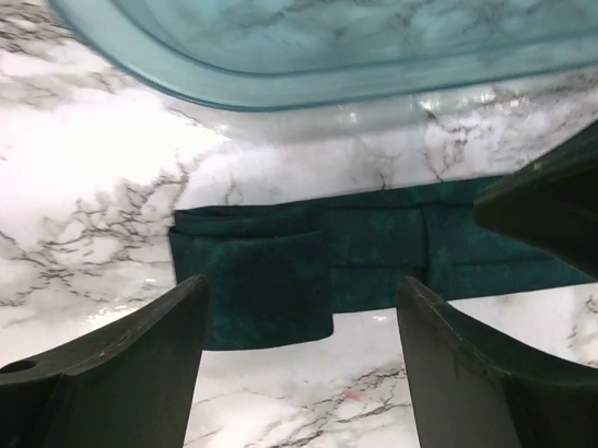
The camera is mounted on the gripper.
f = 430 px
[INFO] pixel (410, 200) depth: 22.3 cm
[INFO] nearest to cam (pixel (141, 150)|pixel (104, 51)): pixel (104, 51)
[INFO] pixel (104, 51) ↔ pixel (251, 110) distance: 9.2 cm
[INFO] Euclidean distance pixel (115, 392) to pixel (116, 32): 10.6 cm
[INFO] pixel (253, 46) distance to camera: 21.2 cm
